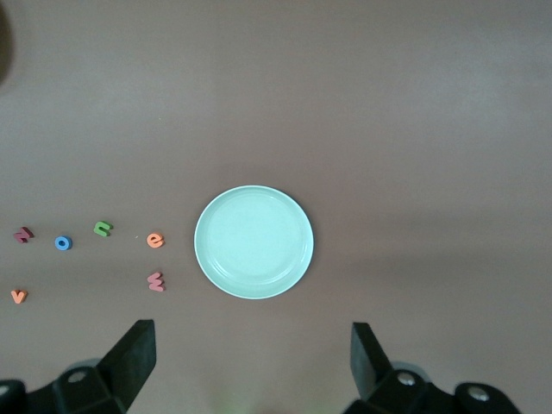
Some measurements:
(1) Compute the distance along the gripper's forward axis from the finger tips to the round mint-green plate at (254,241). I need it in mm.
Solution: Close to 411 mm.
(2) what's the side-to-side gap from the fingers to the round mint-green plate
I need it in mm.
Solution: Roughly 27 mm to the left.
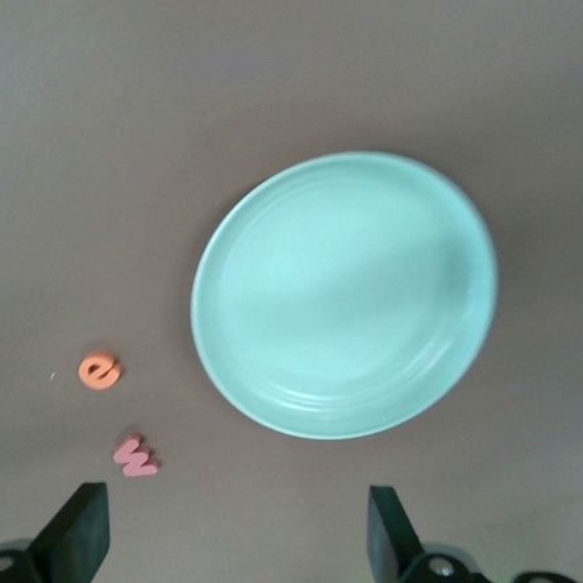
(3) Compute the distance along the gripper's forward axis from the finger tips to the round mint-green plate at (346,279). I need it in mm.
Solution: Close to 188 mm.
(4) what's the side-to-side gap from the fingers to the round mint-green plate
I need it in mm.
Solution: Roughly 60 mm to the right.
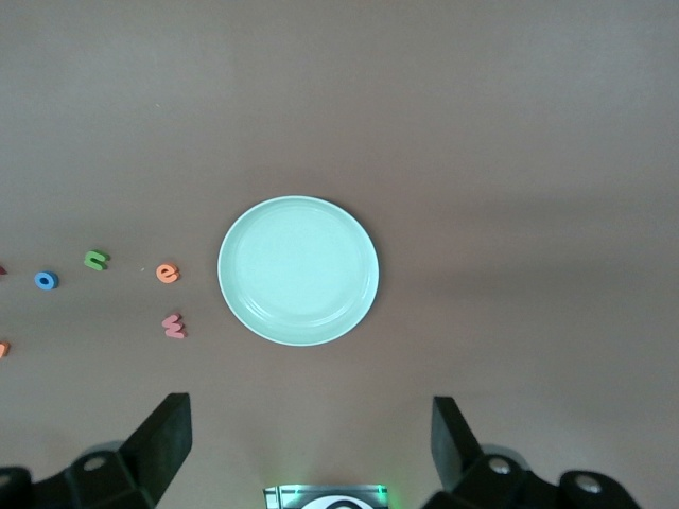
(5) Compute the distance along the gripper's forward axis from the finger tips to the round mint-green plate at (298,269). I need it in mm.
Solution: Close to 366 mm.
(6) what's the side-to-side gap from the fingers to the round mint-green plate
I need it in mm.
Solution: Roughly 41 mm to the left.
